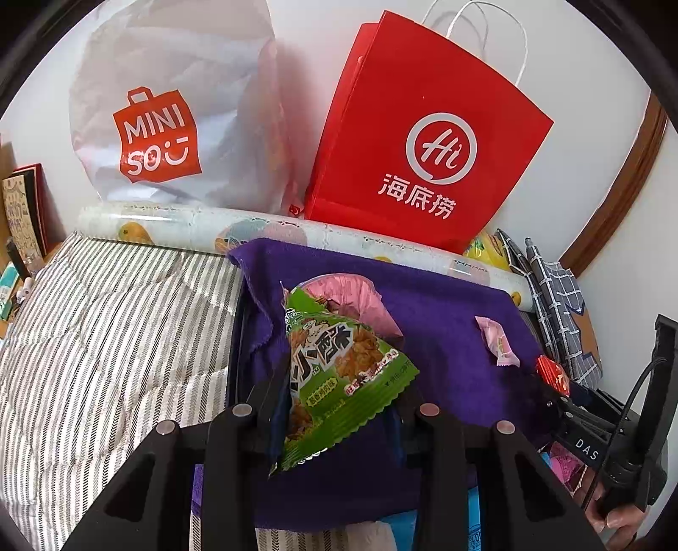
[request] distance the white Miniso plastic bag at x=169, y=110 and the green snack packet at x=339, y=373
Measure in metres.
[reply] That's roughly 0.230 metres.
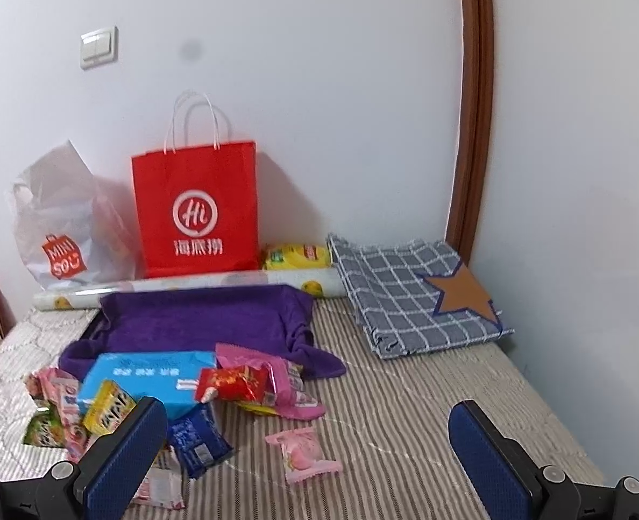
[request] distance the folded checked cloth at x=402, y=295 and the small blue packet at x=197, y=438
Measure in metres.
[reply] That's roughly 0.403 metres.
